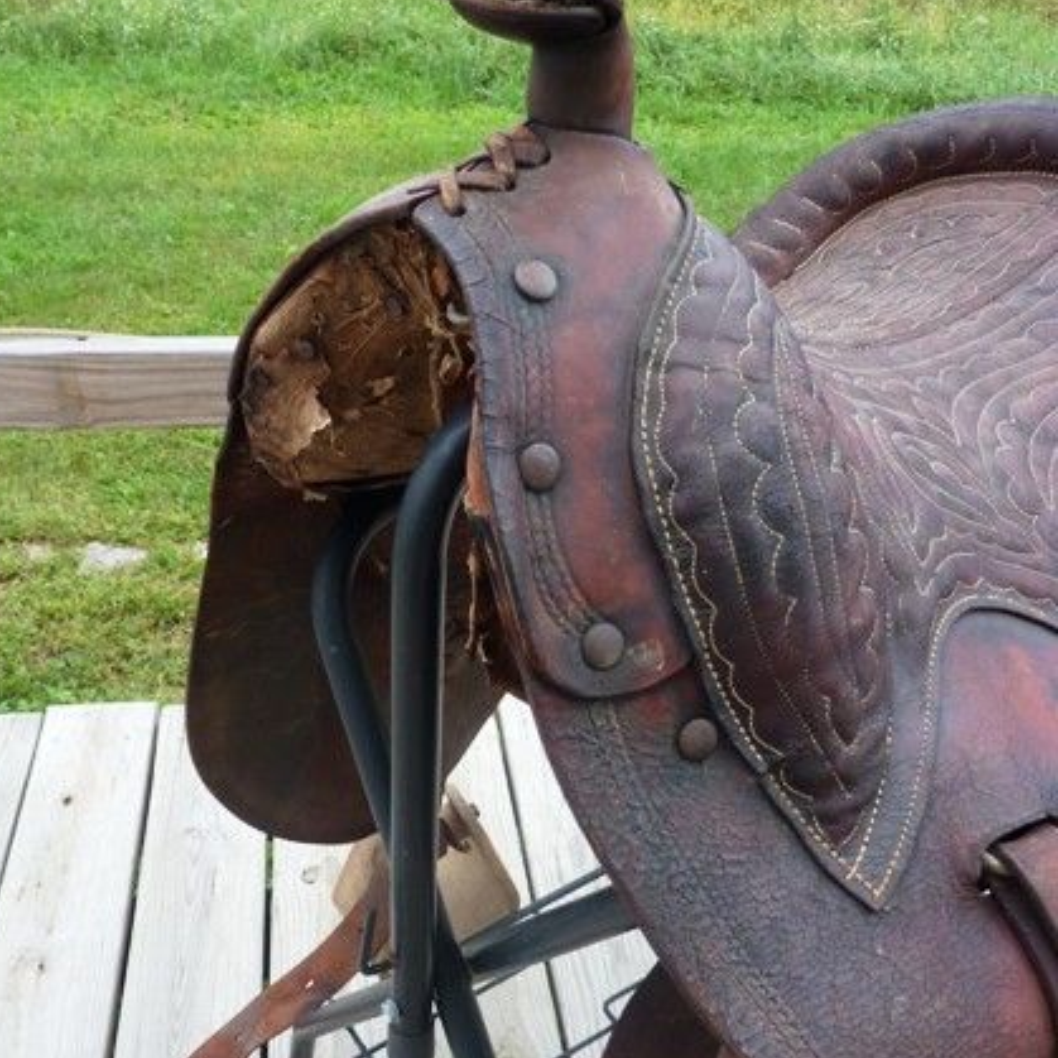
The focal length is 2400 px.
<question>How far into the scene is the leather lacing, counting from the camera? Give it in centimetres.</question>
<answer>113.4</answer>
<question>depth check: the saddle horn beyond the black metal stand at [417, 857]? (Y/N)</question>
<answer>N.</answer>
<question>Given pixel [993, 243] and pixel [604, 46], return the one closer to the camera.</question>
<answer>pixel [604, 46]</answer>
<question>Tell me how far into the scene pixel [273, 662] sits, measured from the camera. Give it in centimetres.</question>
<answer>150.9</answer>
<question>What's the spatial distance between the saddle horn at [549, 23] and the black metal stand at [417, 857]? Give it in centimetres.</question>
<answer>48.9</answer>
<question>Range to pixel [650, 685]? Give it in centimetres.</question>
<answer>110.6</answer>
